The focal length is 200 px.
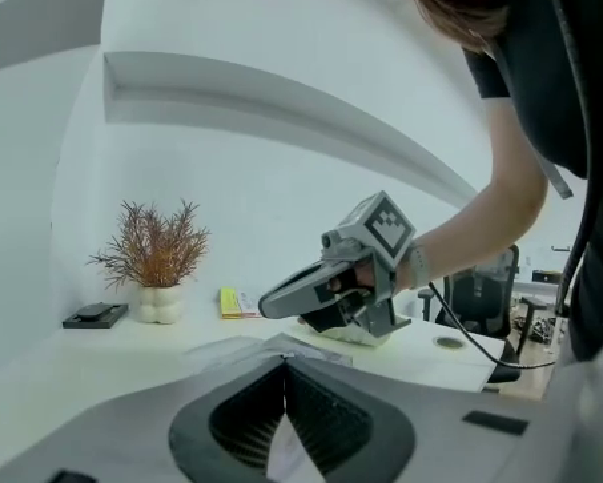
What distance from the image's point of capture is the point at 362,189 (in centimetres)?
89.1

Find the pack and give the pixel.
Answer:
(256, 349)

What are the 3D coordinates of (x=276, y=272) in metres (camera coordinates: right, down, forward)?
(-0.088, 0.107, 0.689)

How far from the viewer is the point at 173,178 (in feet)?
1.745

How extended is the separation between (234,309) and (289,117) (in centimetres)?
71.1

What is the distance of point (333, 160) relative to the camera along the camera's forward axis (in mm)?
814

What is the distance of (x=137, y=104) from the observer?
464 mm

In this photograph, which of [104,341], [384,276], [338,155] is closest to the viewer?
[384,276]

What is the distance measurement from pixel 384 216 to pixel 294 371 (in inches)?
7.06

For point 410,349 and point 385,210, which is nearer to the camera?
point 385,210

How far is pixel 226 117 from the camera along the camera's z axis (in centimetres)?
60.8

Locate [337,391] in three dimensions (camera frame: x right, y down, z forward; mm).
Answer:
(15, 57, 65)

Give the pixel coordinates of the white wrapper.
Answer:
(290,459)

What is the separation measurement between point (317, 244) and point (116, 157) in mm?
745

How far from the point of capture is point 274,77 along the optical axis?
54.7 centimetres

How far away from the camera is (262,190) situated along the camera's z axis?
0.668 m

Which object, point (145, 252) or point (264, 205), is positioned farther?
point (264, 205)

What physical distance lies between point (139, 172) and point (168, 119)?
201 millimetres

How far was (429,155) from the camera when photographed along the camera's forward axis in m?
0.986
